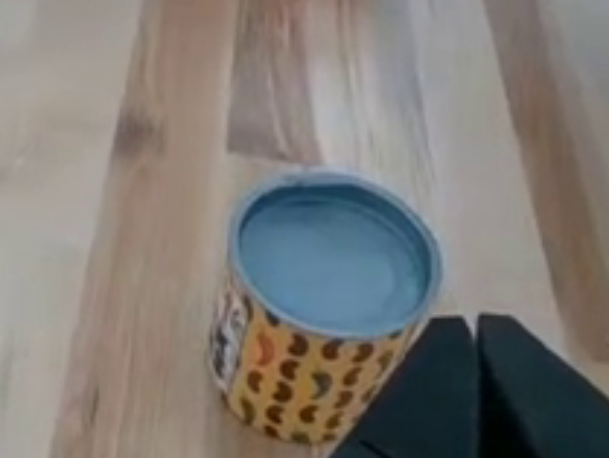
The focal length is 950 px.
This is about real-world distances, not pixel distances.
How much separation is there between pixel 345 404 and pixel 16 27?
23.1 cm

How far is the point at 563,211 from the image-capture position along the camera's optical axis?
400 millimetres

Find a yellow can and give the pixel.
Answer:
[321, 304]

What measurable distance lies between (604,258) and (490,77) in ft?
0.382

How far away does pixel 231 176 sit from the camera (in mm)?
376

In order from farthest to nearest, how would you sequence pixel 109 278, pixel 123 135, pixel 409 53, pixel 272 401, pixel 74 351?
1. pixel 409 53
2. pixel 123 135
3. pixel 109 278
4. pixel 74 351
5. pixel 272 401

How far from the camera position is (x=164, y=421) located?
0.298m

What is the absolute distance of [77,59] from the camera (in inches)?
15.93

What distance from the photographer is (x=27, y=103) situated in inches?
14.98

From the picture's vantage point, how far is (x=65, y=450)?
28.5 cm

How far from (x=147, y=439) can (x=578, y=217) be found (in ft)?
0.683

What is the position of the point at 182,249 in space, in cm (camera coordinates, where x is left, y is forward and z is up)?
(4.3, 34.6, -0.7)

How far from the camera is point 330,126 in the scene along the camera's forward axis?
0.407 meters

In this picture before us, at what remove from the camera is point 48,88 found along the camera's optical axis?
0.390 metres

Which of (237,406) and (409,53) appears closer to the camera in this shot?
(237,406)

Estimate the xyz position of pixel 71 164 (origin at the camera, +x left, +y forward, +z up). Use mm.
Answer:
(86, 363, 24)

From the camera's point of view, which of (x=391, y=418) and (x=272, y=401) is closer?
(x=391, y=418)

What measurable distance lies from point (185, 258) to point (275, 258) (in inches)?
2.72
